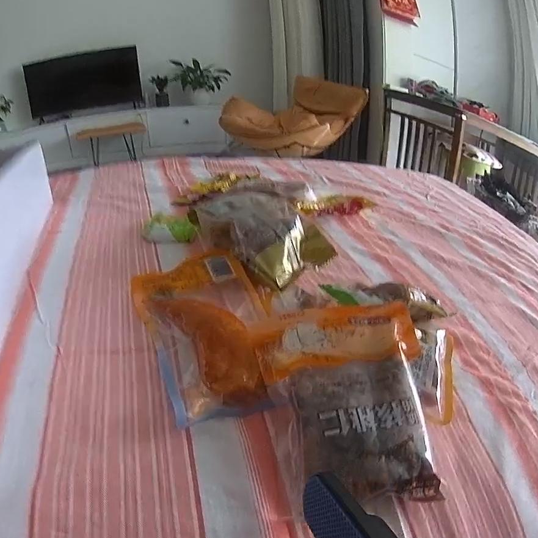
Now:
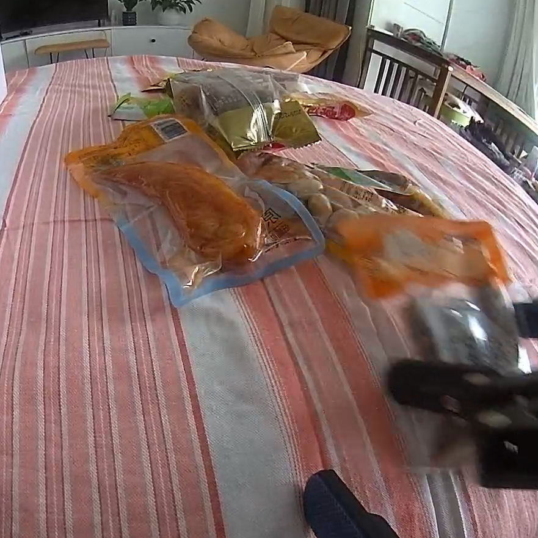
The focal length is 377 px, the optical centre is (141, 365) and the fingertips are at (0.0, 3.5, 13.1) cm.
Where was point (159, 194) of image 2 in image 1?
[192, 333]
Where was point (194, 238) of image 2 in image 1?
[207, 376]
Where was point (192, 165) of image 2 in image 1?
[226, 309]
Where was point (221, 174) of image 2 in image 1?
[245, 318]
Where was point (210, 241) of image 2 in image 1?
[219, 380]
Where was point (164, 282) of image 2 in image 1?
[175, 409]
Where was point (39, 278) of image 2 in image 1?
[88, 400]
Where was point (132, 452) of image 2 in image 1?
[150, 533]
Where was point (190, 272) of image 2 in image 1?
[196, 403]
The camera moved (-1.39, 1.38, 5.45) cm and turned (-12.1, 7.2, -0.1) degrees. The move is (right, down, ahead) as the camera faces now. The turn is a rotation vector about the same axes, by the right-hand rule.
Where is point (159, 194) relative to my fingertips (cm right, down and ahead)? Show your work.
In image 1: (192, 333)
Lens distortion: too large to triangulate
Depth by eye ~ 18.8 cm
Right of the camera ~ 1.0 cm
Down from the camera ~ -9.2 cm
Offset = (right, down, depth) - fingertips = (1.0, -9.2, 18.8) - (0.0, 3.5, 13.1) = (1.0, -12.7, 5.7) cm
Between the fingers? no
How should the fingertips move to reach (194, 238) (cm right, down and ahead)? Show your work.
In image 1: (207, 376)
Lens distortion: too large to triangulate
Depth by eye ~ 15.9 cm
Right of the camera ~ 2.3 cm
Down from the camera ~ -5.6 cm
Offset = (right, down, depth) - fingertips = (2.3, -5.6, 15.9) - (0.0, 3.5, 13.1) = (2.3, -9.1, 2.8) cm
Between the fingers? no
